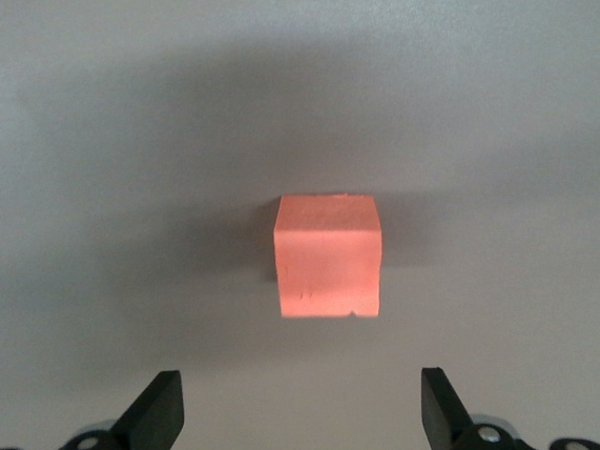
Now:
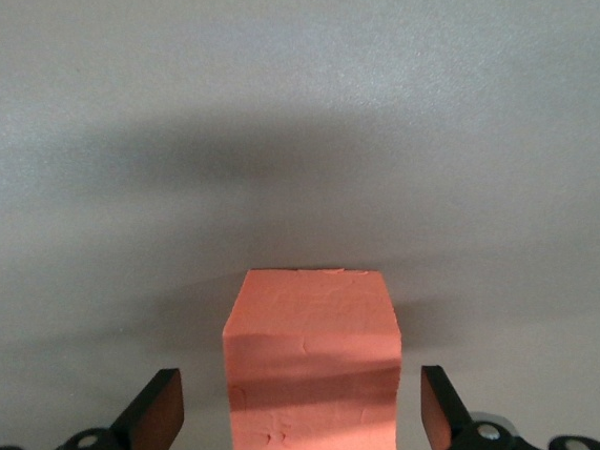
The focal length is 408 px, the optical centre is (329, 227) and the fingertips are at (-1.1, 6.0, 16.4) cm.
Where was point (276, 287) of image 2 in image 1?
[303, 205]
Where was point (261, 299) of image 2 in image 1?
[293, 212]
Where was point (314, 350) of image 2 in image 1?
[328, 243]
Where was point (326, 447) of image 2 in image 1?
[336, 301]
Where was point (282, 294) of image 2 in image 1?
[307, 210]
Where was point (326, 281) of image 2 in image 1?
[335, 202]
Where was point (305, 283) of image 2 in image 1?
[321, 203]
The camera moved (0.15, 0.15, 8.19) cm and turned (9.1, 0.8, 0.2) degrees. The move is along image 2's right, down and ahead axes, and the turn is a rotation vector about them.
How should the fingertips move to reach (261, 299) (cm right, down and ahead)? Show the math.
Same point in image 1: (293, 212)
Lens distortion: small
Corrected for the turn = (293, 212) rotated by (-9.1, -0.8, -0.2) degrees = (287, 277)
Shift in x = 287 − 261 = 26 px
Pixels from centre = 287 − 329 = -42 px
Depth = (focal length × move right − pixels from centre × move ahead) / shift = (408 × 0.15 − (-42) × 8.19) / 26 = (61.2 − (-343.98)) / 26 = 405.18 / 26 = 15.6 cm
Right of the camera = (x − centre x) × depth / focal length = (261 − 329) × 15.6 / 408 = -2.6 cm
Down from the camera = (y − centre y) × depth / focal length = (299 − 227) × 15.6 / 408 = 2.8 cm
Offset = (right, down, depth) − fingertips = (-2.6, 2.8, 15.6) − (-1.1, 6.0, 16.4) = (-1.5, -3.2, -0.8) cm
Is that point where the fingertips would close? no
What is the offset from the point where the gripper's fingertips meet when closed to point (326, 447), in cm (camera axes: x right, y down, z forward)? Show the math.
Same point in image 1: (336, 301)
Lens distortion: small
Corrected for the turn = (336, 301) rotated by (-9.1, -0.8, -0.2) degrees = (331, 370)
Shift in y = 370 − 447 = -77 px
Pixels from centre = 370 − 227 = 143 px
Depth = (focal length × move down − pixels from centre × move ahead) / shift = (408 × 0.15 − 143 × 8.19) / (-77) = (61.2 − 1171.17) / (-77) = -1109.97 / (-77) = 14.4 cm
Right of the camera = (x − centre x) × depth / focal length = (326 − 329) × 14.4 / 408 = -0.1 cm
Down from the camera = (y − centre y) × depth / focal length = (447 − 227) × 14.4 / 408 = 7.8 cm
Offset = (right, down, depth) − fingertips = (-0.1, 7.8, 14.4) − (-1.1, 6.0, 16.4) = (1.0, 1.8, -2.0) cm
Is that point where the fingertips would close? maybe
